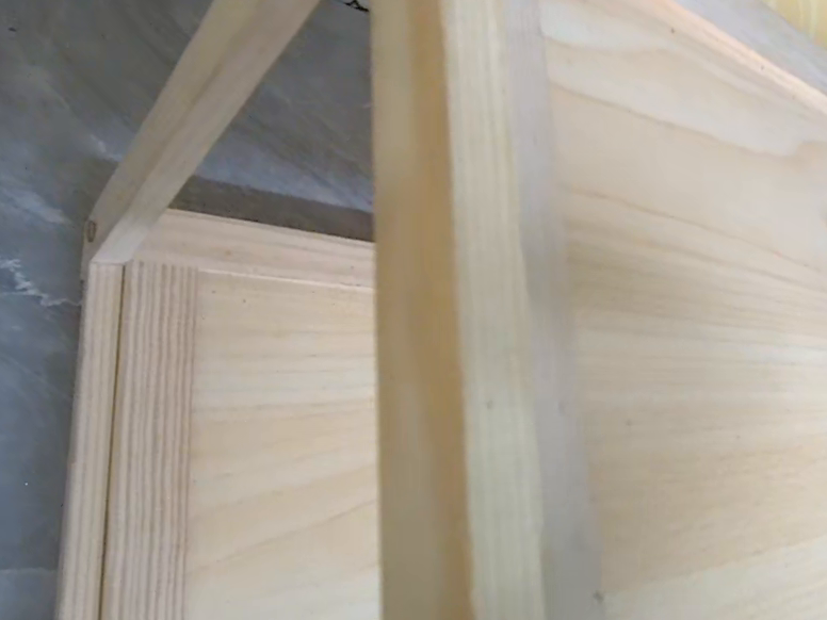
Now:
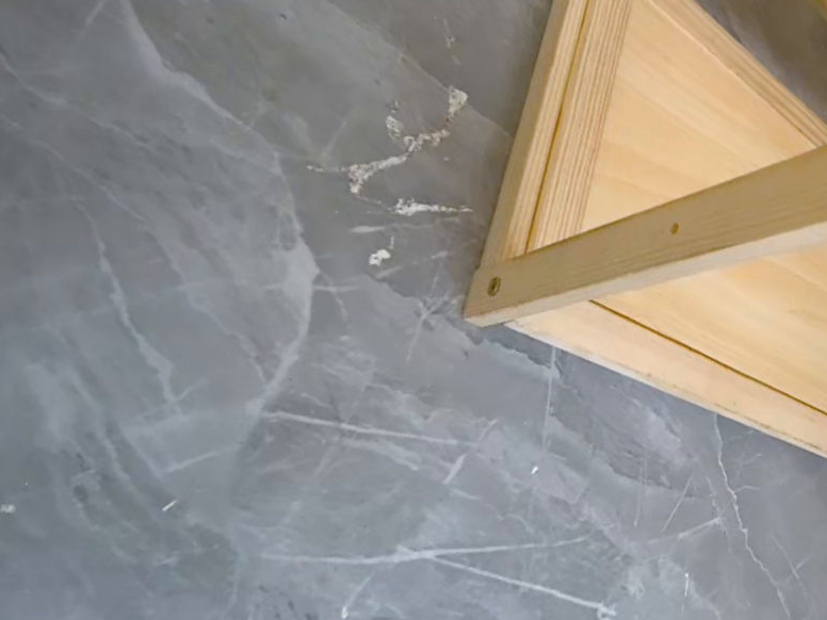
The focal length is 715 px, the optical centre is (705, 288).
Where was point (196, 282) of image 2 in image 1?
out of view
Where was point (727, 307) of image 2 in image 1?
hidden
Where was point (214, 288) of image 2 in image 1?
out of view
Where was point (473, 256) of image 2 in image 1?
out of view
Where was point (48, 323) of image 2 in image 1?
out of view
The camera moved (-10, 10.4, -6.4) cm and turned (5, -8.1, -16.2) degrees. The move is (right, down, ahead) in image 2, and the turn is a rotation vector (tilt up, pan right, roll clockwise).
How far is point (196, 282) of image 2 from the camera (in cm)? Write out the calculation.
In image 1: out of view, so can't triangulate
Depth ≈ 21.1 cm
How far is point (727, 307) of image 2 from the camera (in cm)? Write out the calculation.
In image 1: hidden, so can't triangulate
Depth ≈ 35.3 cm
